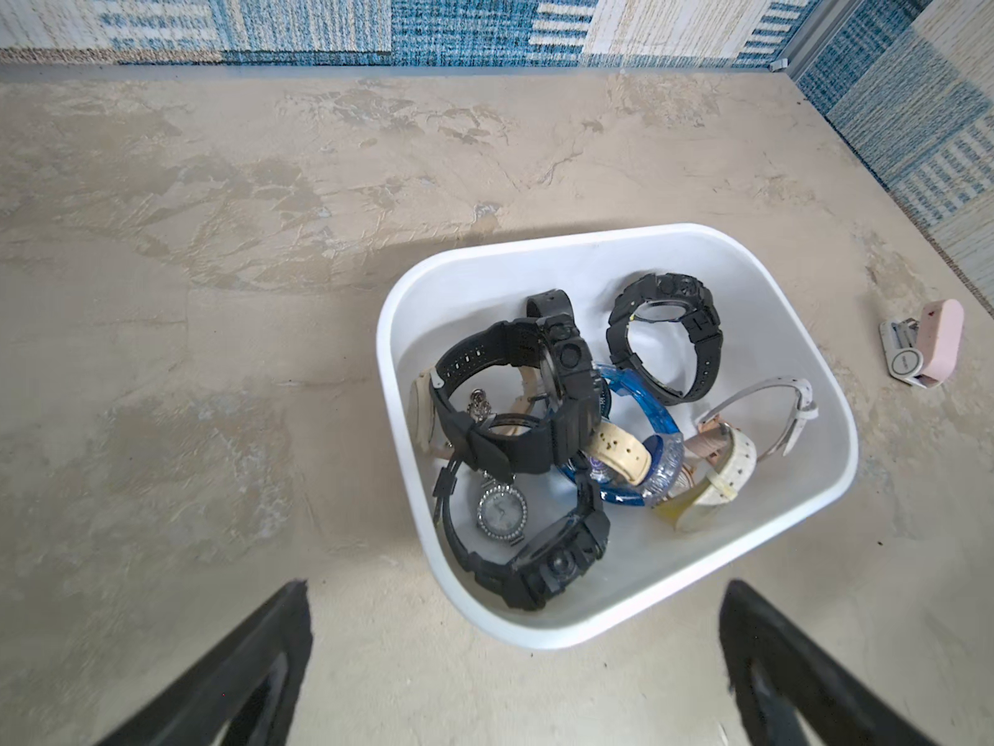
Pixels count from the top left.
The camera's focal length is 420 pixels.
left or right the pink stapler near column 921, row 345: Right
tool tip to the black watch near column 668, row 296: 20.3 cm
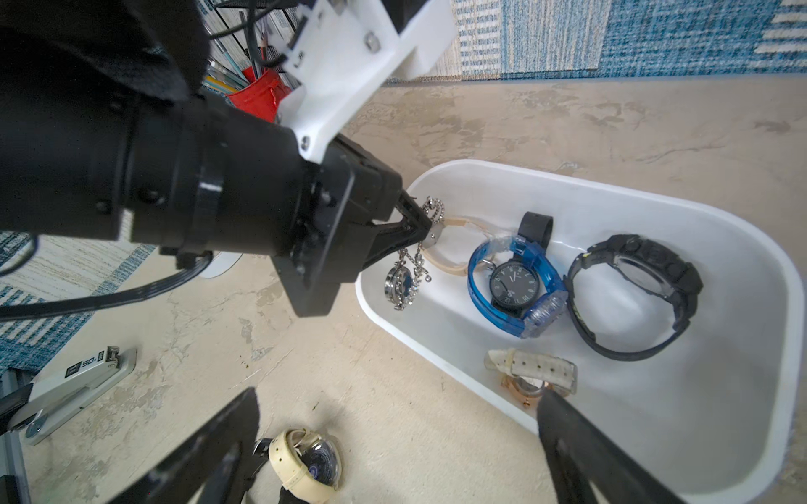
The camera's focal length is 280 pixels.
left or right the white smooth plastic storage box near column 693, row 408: Right
